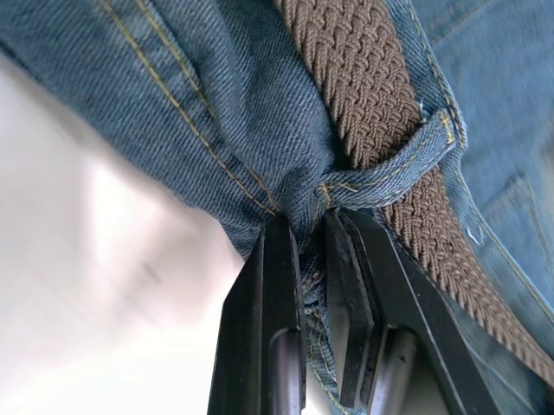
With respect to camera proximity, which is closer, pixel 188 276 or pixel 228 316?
pixel 228 316

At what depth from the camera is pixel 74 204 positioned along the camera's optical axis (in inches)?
3.96

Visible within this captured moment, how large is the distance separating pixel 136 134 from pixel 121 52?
1.8cm

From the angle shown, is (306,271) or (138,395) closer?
(306,271)

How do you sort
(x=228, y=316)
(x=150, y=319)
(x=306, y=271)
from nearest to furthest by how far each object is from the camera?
1. (x=228, y=316)
2. (x=306, y=271)
3. (x=150, y=319)

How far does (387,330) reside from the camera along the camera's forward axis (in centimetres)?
5.7

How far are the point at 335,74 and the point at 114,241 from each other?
3.29 inches

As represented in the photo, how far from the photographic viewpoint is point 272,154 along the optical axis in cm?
8.4

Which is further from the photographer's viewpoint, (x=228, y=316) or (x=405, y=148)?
(x=405, y=148)

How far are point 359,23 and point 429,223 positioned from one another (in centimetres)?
6.1

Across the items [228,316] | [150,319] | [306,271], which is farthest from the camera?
[150,319]

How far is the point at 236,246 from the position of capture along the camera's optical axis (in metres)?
0.113

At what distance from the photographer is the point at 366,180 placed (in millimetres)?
92

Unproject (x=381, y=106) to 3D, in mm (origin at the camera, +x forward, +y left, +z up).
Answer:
(92, -28, 27)

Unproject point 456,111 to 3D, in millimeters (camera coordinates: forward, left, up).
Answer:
(102, -54, 28)

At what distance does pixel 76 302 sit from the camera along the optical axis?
0.357 ft

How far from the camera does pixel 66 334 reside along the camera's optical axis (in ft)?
0.358

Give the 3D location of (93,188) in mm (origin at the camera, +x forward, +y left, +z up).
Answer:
(101, 55, 5)

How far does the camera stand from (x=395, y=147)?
0.314 feet

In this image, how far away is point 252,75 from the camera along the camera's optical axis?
8.2 centimetres

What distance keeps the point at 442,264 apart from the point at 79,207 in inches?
4.41

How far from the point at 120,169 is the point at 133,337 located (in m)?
0.059
